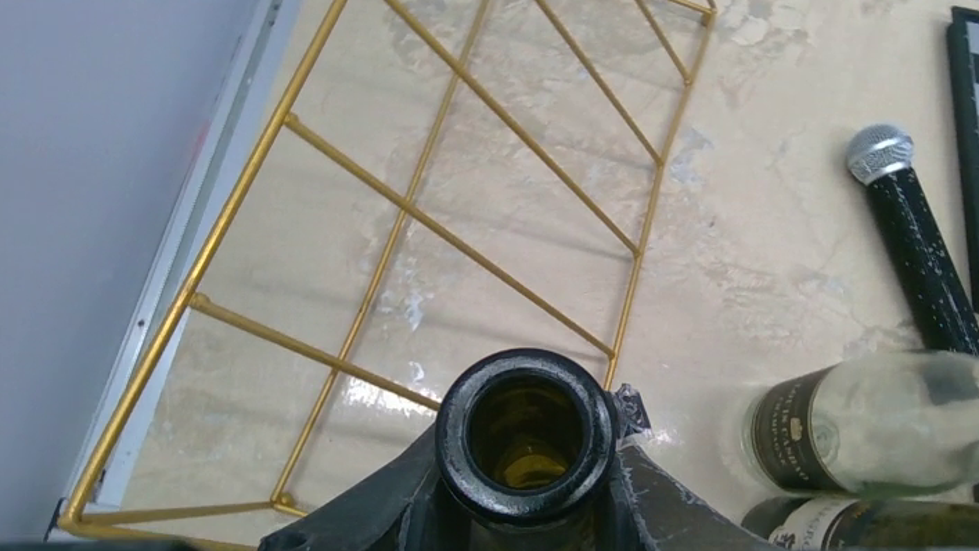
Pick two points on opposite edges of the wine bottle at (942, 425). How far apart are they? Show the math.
True span ≈ 6.8 cm
Edges: (941, 351), (944, 490)
Span in pixels = sqrt((944 - 941)^2 + (490 - 351)^2) = 139 px
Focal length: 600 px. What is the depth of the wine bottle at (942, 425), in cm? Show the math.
Distance from the camera = focal length * true span / span in pixels = 600 * 6.8 / 139 = 29.4 cm
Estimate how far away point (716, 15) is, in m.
0.56
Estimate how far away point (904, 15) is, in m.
0.59
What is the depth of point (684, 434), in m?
0.45
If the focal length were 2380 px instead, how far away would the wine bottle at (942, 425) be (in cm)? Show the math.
Distance from the camera = focal length * true span / span in pixels = 2380 * 6.8 / 139 = 116.4 cm
